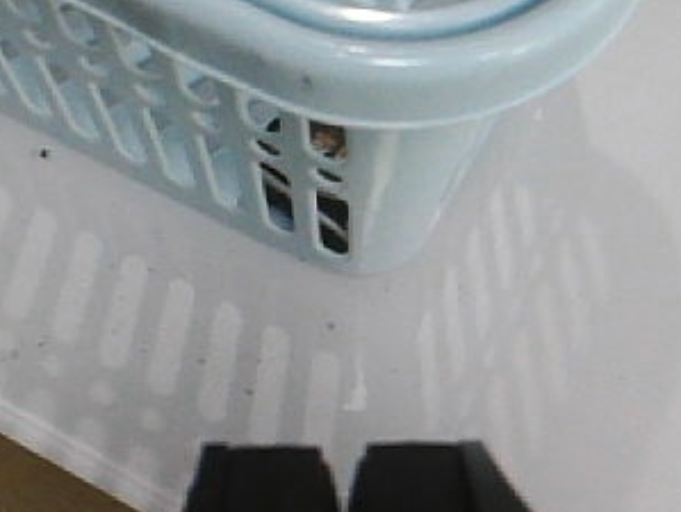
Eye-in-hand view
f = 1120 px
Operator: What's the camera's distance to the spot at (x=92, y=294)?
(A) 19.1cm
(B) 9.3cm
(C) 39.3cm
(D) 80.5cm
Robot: C
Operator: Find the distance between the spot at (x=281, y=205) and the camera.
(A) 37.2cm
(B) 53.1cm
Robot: A
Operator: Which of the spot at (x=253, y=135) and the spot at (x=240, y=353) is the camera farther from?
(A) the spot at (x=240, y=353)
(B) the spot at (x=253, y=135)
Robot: A
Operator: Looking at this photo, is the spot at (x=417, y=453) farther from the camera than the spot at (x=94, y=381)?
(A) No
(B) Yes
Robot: A
